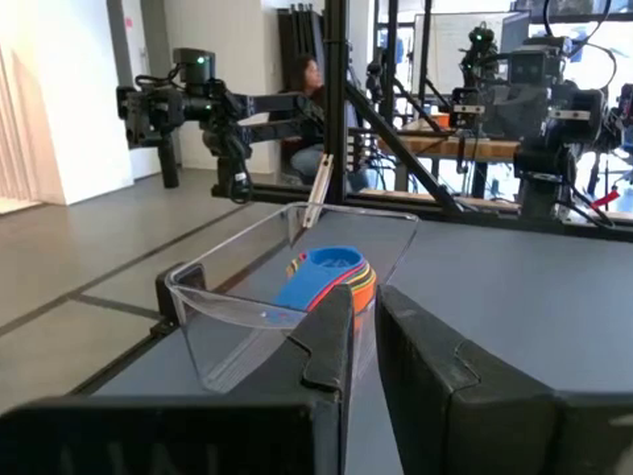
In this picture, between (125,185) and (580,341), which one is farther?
(125,185)

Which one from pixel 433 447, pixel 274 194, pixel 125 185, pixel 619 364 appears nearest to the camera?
pixel 433 447

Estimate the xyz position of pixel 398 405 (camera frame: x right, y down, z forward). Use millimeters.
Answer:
(16, 33, 82)

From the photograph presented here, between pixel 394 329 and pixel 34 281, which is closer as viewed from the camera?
pixel 394 329

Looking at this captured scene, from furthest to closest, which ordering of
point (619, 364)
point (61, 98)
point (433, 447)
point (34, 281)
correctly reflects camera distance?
point (61, 98)
point (34, 281)
point (619, 364)
point (433, 447)

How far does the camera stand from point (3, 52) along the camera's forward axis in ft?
11.177

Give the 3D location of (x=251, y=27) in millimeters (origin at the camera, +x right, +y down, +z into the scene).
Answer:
(-620, -2007, 4116)

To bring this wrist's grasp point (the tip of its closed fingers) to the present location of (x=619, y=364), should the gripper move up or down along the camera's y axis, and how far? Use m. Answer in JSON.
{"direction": "down", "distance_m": 0.091}

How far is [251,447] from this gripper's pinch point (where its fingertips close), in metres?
0.075

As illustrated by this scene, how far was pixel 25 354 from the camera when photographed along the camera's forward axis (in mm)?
1778

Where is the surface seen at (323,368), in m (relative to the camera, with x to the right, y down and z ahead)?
(0.001, 0.020, 0.065)

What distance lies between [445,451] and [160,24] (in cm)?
497.8

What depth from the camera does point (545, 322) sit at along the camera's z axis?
0.425m

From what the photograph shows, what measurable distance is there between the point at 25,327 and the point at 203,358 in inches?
80.11

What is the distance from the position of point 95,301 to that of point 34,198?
2.223m

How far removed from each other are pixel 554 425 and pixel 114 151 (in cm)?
462.7

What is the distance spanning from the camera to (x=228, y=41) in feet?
13.783

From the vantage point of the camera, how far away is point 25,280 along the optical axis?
2.411m

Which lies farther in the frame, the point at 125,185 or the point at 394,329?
the point at 125,185

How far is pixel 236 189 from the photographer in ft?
3.288

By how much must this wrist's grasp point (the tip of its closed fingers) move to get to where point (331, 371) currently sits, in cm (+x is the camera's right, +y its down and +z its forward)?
(-1.2, 0.1, -4.4)

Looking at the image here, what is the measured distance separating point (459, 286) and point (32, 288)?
248.7 cm

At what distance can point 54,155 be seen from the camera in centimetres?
362.3

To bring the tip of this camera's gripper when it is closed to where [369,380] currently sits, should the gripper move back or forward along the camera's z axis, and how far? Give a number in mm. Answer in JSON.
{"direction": "forward", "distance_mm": 231}

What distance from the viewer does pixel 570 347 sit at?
0.383 meters

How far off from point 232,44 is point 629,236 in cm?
423.5

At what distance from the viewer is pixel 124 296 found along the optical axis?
7.197 ft
